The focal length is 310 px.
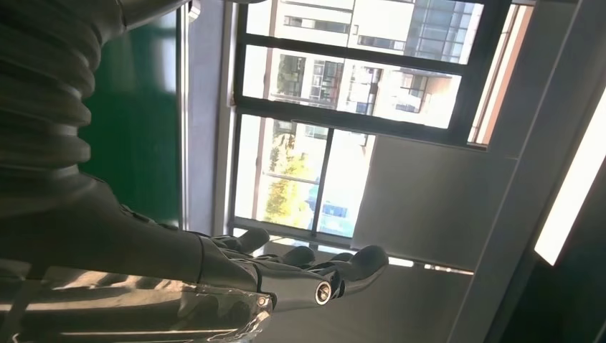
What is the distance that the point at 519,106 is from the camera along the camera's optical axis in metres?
2.27

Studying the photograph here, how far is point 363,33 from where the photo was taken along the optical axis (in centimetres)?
261.5

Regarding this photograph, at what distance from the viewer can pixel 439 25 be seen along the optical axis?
2443 mm

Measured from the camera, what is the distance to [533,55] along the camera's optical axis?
2.19 meters

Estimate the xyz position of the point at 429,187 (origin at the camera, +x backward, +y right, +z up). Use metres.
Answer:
(-2.584, 1.058, -0.136)

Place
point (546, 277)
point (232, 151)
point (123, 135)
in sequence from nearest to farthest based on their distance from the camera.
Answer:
point (123, 135)
point (546, 277)
point (232, 151)

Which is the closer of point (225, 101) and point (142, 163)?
point (142, 163)

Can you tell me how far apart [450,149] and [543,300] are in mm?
1258

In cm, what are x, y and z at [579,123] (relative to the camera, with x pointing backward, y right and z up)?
(-203.1, 182.5, 32.0)

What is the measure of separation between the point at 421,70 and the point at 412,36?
0.28 m

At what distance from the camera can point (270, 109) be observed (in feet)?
9.53

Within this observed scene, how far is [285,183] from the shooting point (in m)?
3.08

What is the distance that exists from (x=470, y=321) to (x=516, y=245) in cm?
75.8

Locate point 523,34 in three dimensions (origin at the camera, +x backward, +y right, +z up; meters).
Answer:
(-2.197, 1.575, 0.974)

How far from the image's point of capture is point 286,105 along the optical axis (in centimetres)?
286.5

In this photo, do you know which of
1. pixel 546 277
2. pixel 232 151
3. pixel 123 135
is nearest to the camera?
pixel 123 135

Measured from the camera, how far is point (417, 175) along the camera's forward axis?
2.59 meters

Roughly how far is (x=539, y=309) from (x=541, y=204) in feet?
2.50

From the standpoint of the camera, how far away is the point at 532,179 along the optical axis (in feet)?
7.13

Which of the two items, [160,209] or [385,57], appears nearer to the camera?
[160,209]

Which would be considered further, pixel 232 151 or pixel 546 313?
pixel 232 151

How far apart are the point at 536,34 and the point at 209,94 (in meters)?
2.46

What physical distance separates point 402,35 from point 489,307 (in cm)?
230.5
